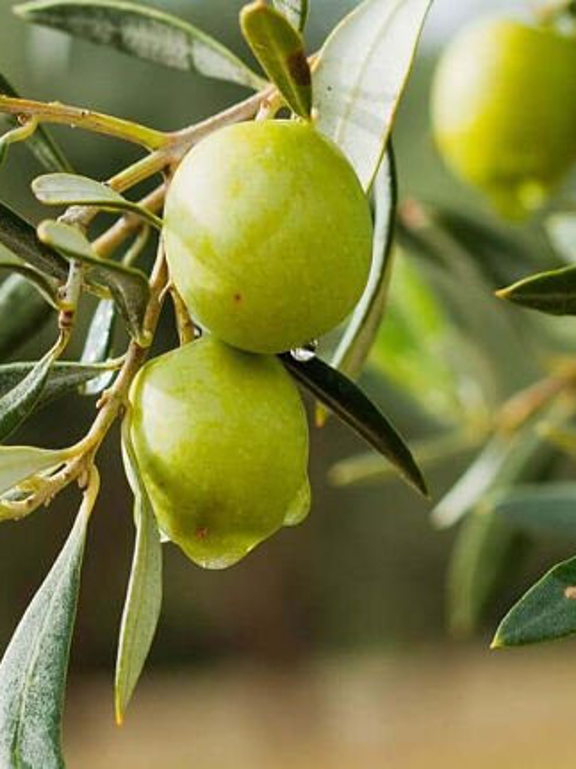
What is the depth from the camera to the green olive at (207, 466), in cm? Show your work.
Edge pixels: (210, 335), (210, 570)
Actual span across the view ≈ 2.5 cm
Apparent span = 570 − 335 = 235 px
Focal length ≈ 3350 px
Depth = focal length × actual span ÷ apparent span = 3350 × 2.5 ÷ 235 = 35.6 cm
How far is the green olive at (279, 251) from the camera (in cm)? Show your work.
Edge pixels: (266, 119), (266, 354)
Actual span across the view ≈ 2.5 cm
Apparent span = 354 − 119 = 235 px
Depth = focal length × actual span ÷ apparent span = 3350 × 2.5 ÷ 235 = 35.6 cm
